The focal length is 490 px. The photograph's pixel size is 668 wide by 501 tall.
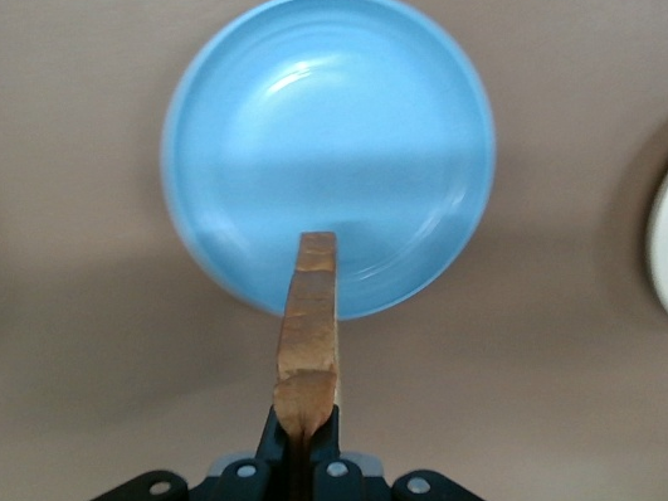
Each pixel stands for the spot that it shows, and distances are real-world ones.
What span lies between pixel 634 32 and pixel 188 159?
300 millimetres

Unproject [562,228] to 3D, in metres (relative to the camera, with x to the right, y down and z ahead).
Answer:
(0.170, -0.016, 0.361)

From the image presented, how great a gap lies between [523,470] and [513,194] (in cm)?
26.1

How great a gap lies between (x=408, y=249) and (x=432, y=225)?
2.3cm

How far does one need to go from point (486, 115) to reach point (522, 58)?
0.047m

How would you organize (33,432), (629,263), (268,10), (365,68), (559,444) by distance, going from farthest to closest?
(559,444), (629,263), (33,432), (365,68), (268,10)

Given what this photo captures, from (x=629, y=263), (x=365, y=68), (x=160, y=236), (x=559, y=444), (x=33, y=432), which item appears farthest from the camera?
(x=559, y=444)

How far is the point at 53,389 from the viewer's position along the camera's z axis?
347mm

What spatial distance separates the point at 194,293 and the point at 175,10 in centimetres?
17.8

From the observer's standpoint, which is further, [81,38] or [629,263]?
[629,263]

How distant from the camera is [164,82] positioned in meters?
0.289

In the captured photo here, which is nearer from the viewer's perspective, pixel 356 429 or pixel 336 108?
pixel 336 108

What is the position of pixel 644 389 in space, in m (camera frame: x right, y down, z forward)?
(0.275, 0.123, 0.428)

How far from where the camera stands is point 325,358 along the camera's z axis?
14.4 centimetres

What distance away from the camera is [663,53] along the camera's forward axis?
1.071ft

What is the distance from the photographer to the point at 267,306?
30.8cm

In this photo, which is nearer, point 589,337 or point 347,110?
point 347,110

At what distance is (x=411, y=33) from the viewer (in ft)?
0.954

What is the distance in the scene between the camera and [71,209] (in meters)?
0.306

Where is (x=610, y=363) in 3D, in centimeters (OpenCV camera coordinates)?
(23.6, 9.6, 41.2)

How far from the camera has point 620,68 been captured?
32.6cm

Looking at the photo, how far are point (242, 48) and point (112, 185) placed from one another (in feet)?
0.390

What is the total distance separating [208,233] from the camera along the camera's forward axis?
0.298 m
